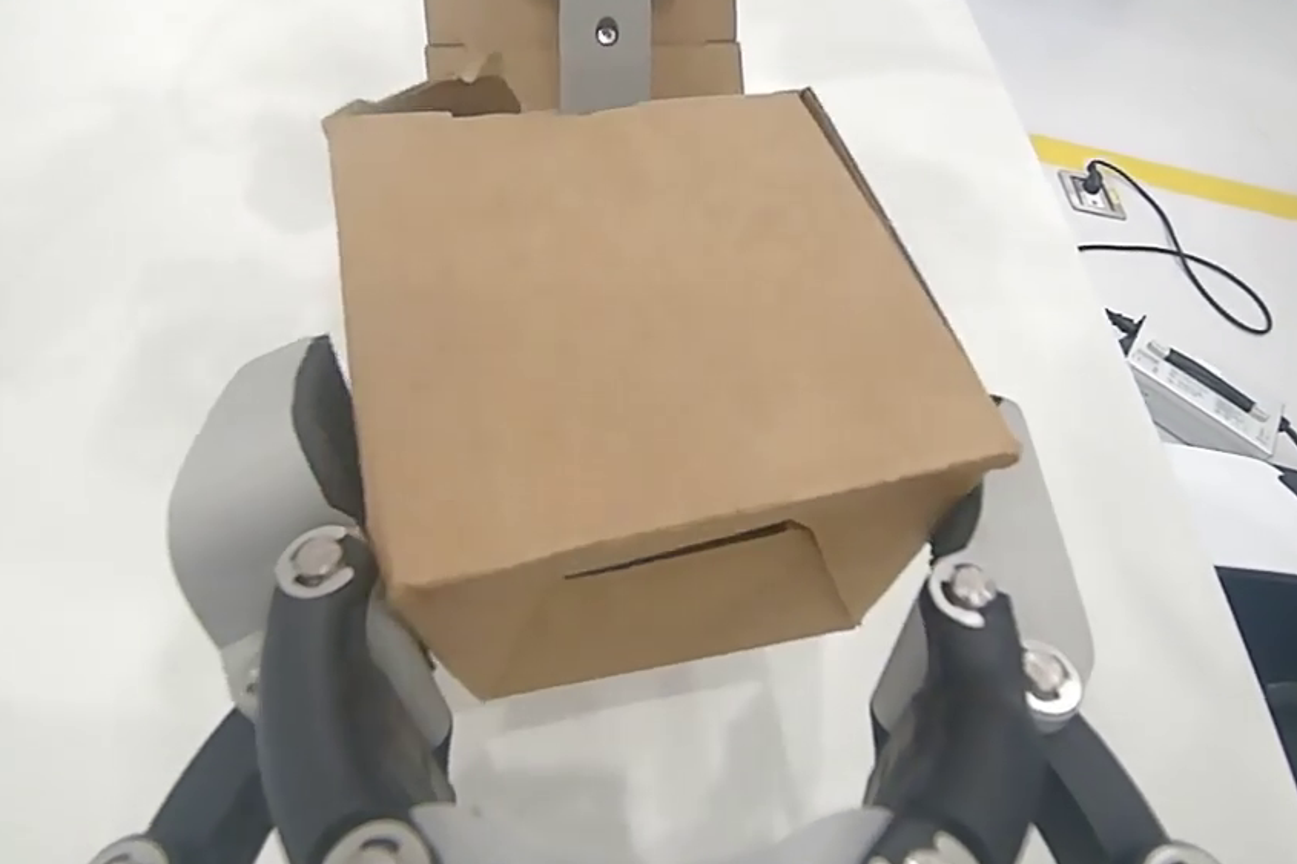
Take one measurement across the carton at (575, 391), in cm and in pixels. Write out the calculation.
Real span ≈ 8.2 cm
Opposite edges: (356, 419), (959, 343)
Span in pixels = √((959 - 356)² + (419 - 343)²) = 608 px
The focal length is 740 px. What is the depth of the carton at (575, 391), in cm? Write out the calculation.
Distance = focal length × real span / span in pixels = 740 × 8.2 / 608 = 10.0 cm
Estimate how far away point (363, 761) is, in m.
0.068
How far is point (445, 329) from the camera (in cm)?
9.7
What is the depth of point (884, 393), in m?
0.098
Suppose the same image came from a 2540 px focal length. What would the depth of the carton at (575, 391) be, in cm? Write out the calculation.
Distance = focal length × real span / span in pixels = 2540 × 8.2 / 608 = 34.3 cm
